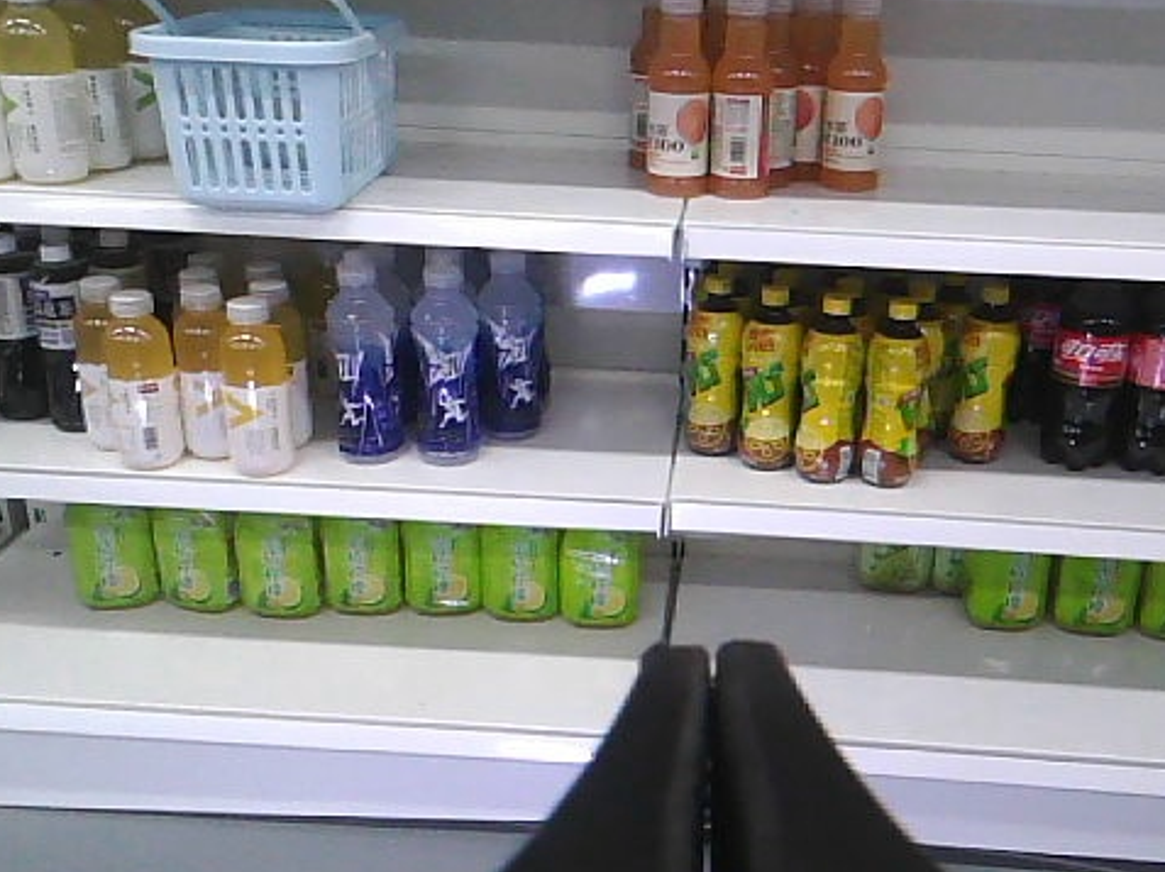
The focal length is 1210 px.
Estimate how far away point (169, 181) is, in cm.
121.8
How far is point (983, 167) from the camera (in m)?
1.284
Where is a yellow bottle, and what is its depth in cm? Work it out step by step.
Location: (199, 321)
Edge pixels: (197, 281), (203, 457)
Span in pixels = sqrt((203 - 197)^2 + (457 - 281)^2) = 176 px
True span ≈ 19.0 cm
Distance = focal length * true span / span in pixels = 1210 * 19.0 / 176 = 130.6 cm
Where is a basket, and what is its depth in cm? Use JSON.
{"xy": [274, 96], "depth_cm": 107.9}
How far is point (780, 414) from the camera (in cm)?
117.2
